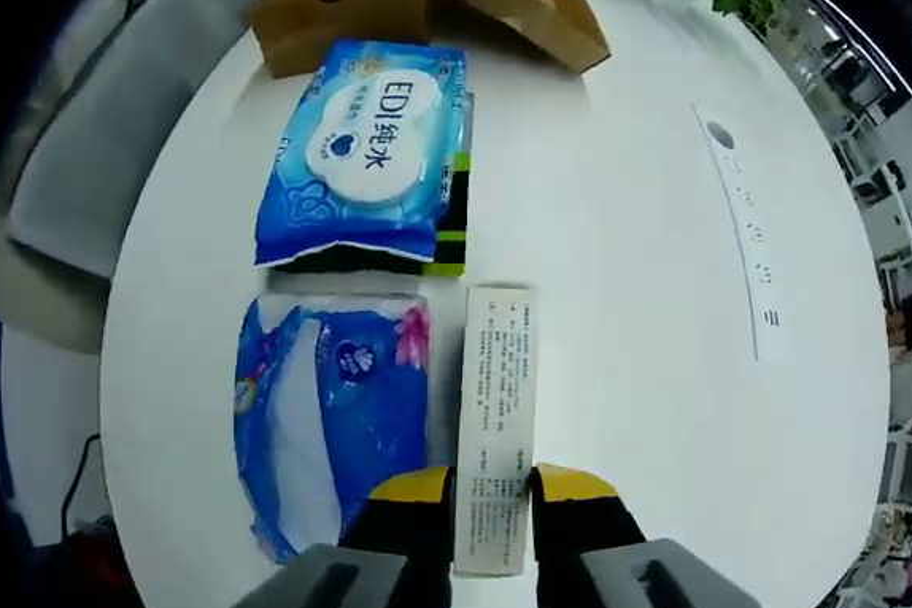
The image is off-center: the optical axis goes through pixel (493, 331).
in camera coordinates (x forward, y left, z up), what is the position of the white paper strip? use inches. (9.8, -9.7, 4.0)
